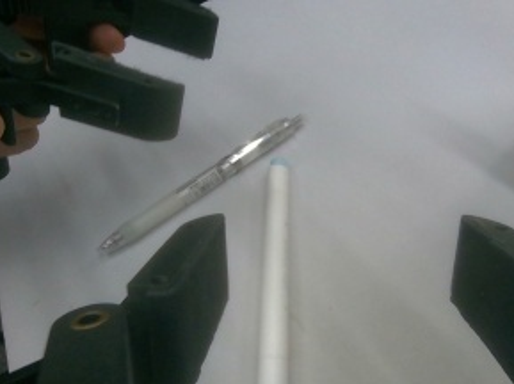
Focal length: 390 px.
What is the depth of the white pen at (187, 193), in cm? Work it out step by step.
Actual span ≈ 14.6 cm
Opposite edges: (103, 250), (302, 116)
Span in pixels = √((302 - 103)² + (250 - 116)²) = 240 px
Depth = focal length × actual span / span in pixels = 390 × 14.6 / 240 = 23.7 cm
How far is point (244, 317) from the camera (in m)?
0.186
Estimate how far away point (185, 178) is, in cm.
24.8
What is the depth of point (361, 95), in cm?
27.2
